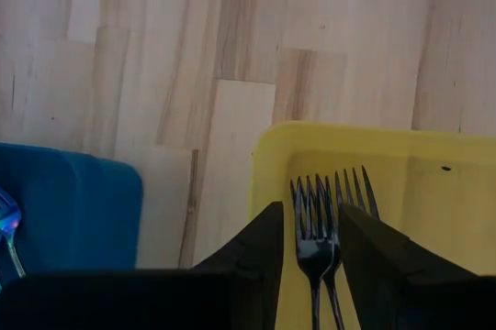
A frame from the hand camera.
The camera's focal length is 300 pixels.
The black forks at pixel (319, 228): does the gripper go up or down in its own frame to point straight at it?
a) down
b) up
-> a) down
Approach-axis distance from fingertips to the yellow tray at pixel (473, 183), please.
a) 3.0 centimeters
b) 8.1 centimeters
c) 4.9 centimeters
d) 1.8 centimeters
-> b) 8.1 centimeters
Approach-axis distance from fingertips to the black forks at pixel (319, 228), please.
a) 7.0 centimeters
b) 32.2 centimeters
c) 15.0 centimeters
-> a) 7.0 centimeters
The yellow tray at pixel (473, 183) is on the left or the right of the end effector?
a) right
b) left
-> a) right
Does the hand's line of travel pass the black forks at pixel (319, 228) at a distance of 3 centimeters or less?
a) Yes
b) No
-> b) No
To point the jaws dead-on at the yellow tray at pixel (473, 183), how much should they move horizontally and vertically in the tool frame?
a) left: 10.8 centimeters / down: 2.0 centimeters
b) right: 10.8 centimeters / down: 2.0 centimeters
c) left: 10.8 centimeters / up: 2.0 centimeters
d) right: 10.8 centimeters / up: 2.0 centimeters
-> b) right: 10.8 centimeters / down: 2.0 centimeters
